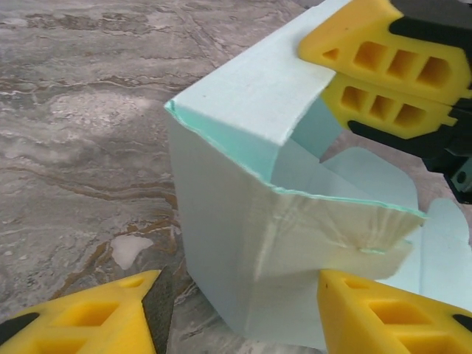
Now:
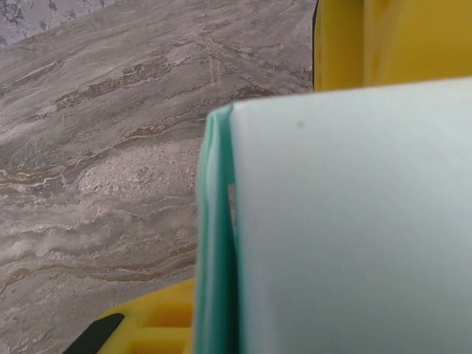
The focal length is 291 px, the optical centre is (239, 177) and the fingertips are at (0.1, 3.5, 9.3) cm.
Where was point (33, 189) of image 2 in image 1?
[1, 96]
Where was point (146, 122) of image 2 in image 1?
[121, 72]
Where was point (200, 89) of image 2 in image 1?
[175, 61]
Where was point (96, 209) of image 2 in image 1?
[67, 133]
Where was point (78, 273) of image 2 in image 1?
[47, 181]
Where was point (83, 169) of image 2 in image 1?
[56, 94]
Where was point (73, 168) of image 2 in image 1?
[45, 90]
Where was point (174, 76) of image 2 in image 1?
[152, 39]
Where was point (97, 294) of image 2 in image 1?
[64, 200]
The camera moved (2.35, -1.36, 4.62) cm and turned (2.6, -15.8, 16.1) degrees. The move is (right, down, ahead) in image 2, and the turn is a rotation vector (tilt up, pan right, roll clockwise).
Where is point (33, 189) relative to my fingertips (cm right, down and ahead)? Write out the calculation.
Match in image 1: (1, 96)
Lens distortion: small
Corrected for the turn = (1, 96) rotated by (-2.6, 15.8, -16.1) degrees = (104, 169)
Parallax in x = 104 - 33 = 71 px
Pixels from centre = 104 - 239 = -135 px
Depth = (focal length × move right - pixels from centre × move ahead) / parallax = (291 × 2.35 - (-135) × 4.62) / 71 = (683.85 - (-623.7)) / 71 = 1307.55 / 71 = 18.4 cm
Right of the camera ≈ -13.2 cm
Down from the camera ≈ 0.8 cm
Offset = (right, down, depth) - fingertips = (-13.2, 0.8, 18.4) - (0.1, 3.5, 9.3) = (-13.3, -2.7, 9.1) cm
Is that point where the fingertips would close? no
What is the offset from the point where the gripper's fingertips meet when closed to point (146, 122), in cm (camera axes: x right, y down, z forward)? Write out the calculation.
Match in image 1: (121, 72)
Lens distortion: small
Corrected for the turn = (121, 72) rotated by (-2.6, 15.8, -16.1) degrees = (187, 117)
Parallax in x = 187 - 146 = 41 px
Pixels from centre = 187 - 239 = -52 px
Depth = (focal length × move right - pixels from centre × move ahead) / parallax = (291 × 2.35 - (-52) × 4.62) / 41 = (683.85 - (-240.24)) / 41 = 924.09 / 41 = 22.5 cm
Right of the camera = (x - centre x) × depth / focal length = (146 - 239) × 22.5 / 291 = -7.2 cm
Down from the camera = (y - centre y) × depth / focal length = (122 - 177) × 22.5 / 291 = -4.3 cm
Offset = (right, down, depth) - fingertips = (-7.2, -4.3, 22.5) - (0.1, 3.5, 9.3) = (-7.3, -7.8, 13.2) cm
Is that point where the fingertips would close? no
